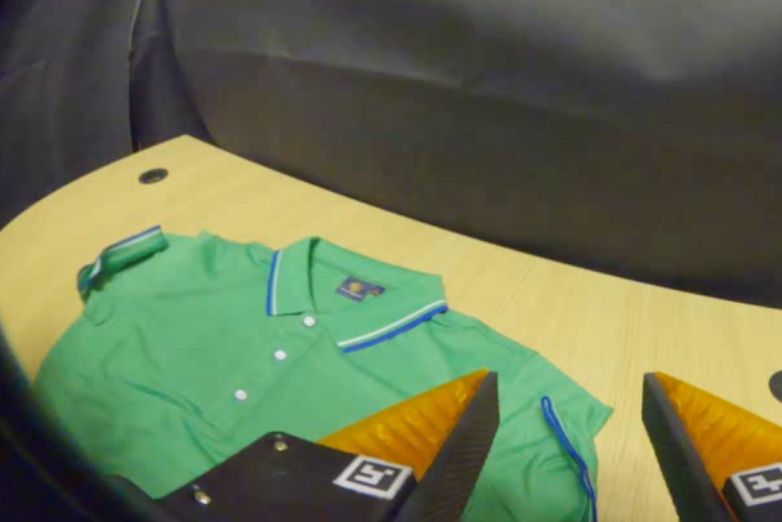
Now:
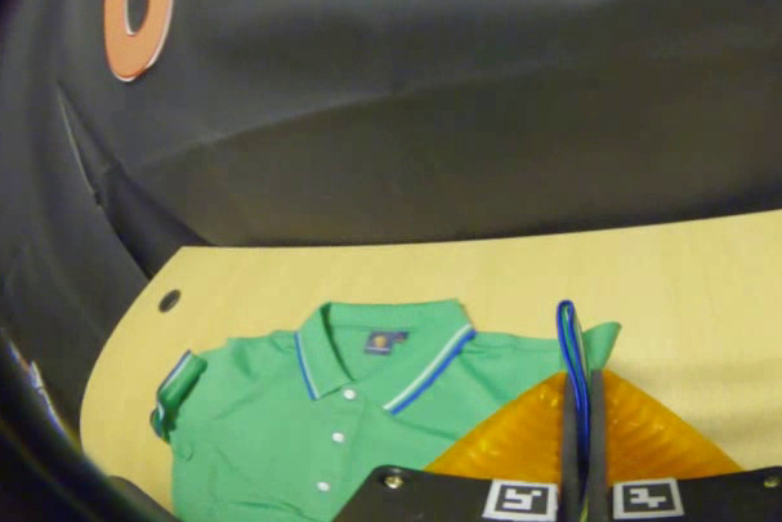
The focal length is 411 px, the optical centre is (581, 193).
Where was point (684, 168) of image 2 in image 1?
[670, 236]
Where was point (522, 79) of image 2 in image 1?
[576, 119]
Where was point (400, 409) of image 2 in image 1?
[352, 349]
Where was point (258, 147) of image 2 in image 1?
[317, 82]
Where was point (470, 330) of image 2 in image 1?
[443, 306]
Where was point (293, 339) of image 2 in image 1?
[270, 256]
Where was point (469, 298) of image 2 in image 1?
[450, 280]
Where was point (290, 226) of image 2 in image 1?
[306, 162]
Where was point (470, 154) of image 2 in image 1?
[502, 163]
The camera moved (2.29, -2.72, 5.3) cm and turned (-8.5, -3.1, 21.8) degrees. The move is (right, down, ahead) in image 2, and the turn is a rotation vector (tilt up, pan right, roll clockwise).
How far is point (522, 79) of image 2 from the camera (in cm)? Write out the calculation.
Match in image 1: (576, 119)
Lens distortion: too large to triangulate
Depth by eye ≈ 32.3 cm
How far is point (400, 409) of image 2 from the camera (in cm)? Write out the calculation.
Match in image 1: (352, 349)
Lens distortion: too large to triangulate
Depth by eye ≈ 24.3 cm
